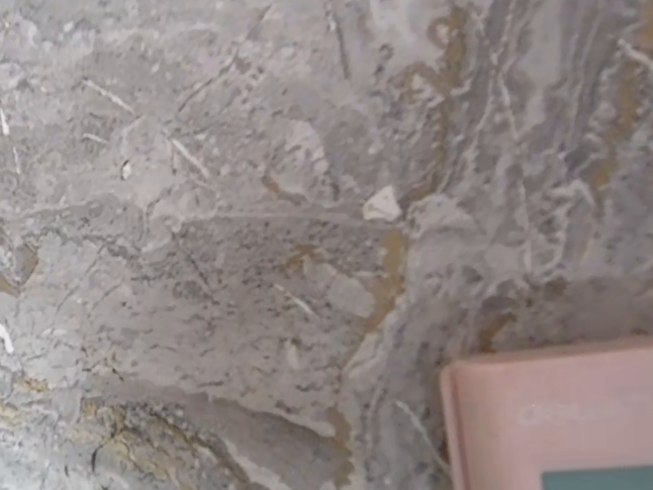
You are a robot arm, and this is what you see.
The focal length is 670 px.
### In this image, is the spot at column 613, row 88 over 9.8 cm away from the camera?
yes

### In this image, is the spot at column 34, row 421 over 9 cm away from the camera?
yes

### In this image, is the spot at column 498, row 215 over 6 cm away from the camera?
yes

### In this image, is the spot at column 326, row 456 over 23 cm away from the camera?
no

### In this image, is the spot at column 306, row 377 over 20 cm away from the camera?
no

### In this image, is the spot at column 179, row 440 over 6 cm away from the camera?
yes

